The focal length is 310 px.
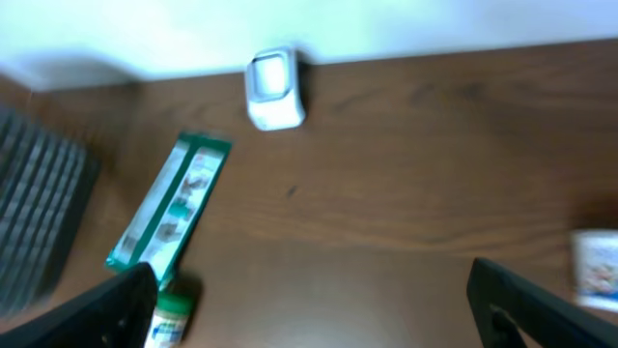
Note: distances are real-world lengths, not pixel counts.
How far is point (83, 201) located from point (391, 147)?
2.160ft

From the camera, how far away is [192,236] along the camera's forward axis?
0.586 metres

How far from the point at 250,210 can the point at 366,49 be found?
361 mm

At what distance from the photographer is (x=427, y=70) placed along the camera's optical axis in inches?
21.67

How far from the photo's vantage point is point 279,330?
0.483 m

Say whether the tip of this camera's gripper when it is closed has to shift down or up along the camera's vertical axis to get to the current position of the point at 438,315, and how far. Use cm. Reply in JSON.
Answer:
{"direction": "down", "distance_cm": 16.1}

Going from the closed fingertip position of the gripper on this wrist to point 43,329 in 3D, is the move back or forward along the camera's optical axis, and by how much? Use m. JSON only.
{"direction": "back", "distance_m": 0.030}

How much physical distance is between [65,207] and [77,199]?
0.032 metres

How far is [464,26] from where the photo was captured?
0.493 m

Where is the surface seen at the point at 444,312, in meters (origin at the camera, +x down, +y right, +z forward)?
(0.192, 0.190, 0.426)

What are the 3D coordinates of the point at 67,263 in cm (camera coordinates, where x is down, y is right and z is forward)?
(19.2, -50.5, 65.6)

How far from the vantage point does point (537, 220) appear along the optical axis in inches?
16.84

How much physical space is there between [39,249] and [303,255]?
1.694ft

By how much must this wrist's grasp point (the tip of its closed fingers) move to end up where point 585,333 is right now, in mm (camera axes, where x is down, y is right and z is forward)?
(-6, 51, -39)

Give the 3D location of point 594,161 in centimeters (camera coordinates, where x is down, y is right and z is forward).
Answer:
(-1.5, 40.0, 43.0)

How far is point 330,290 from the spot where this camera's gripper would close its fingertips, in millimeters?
414

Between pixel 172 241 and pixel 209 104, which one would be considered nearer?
pixel 172 241

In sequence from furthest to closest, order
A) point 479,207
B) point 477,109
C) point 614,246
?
1. point 477,109
2. point 479,207
3. point 614,246

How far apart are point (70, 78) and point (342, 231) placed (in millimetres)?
833

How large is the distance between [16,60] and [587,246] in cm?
120.5

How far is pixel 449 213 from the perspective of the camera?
465mm

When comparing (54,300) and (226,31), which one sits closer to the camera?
(226,31)

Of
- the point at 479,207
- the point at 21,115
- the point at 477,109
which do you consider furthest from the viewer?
the point at 21,115

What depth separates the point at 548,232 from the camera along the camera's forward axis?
0.420 m

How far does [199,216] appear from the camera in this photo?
1.943 ft

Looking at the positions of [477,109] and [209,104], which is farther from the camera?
[209,104]

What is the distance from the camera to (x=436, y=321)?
1.396 ft
